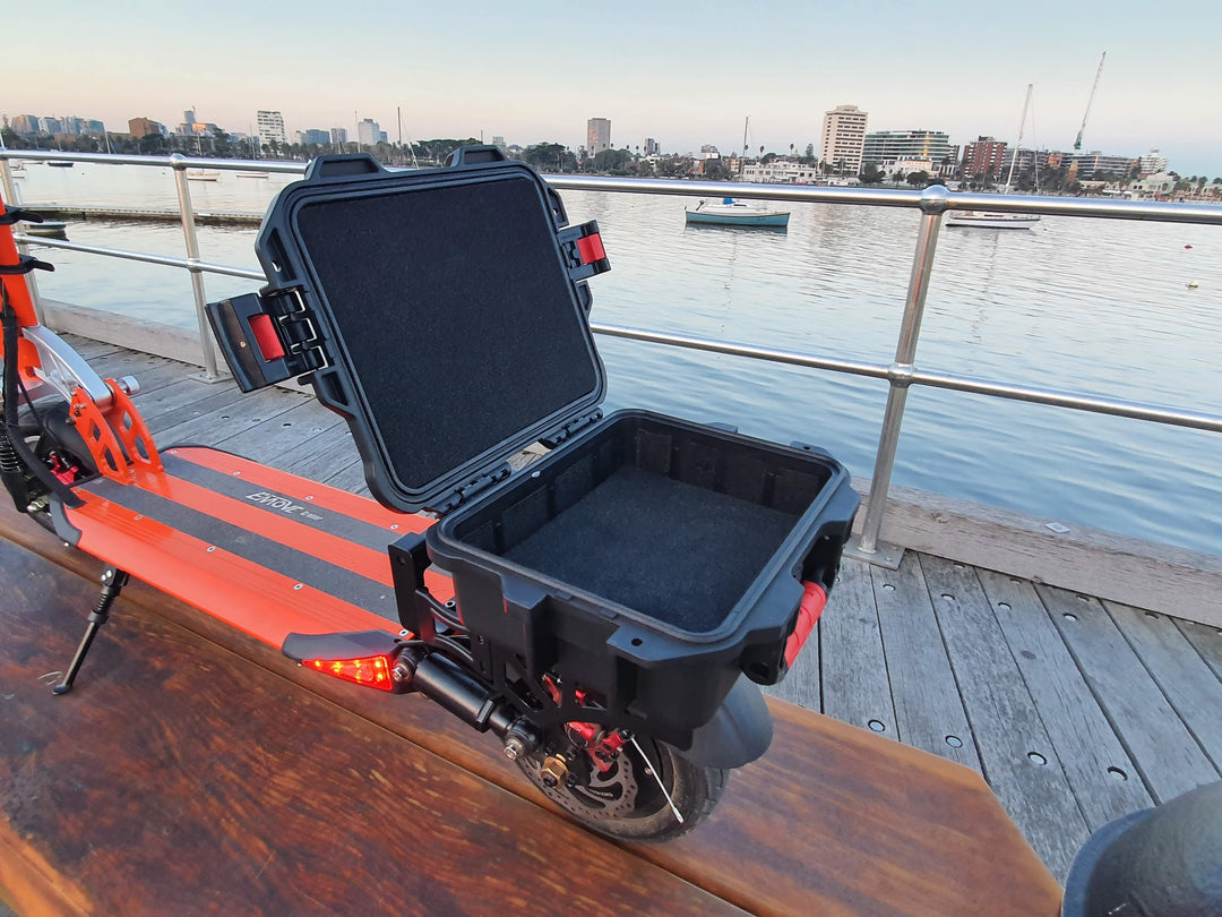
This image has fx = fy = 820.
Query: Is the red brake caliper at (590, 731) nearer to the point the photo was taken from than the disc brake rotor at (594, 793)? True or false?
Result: true
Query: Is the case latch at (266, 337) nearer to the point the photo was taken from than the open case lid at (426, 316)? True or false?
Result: true
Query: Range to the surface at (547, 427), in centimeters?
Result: approximately 75.2 centimeters
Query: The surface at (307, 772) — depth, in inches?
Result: approximately 29.8 inches
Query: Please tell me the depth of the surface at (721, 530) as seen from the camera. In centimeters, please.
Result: approximately 68.2 centimeters
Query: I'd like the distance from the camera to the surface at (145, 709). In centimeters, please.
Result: approximately 82.9 centimeters
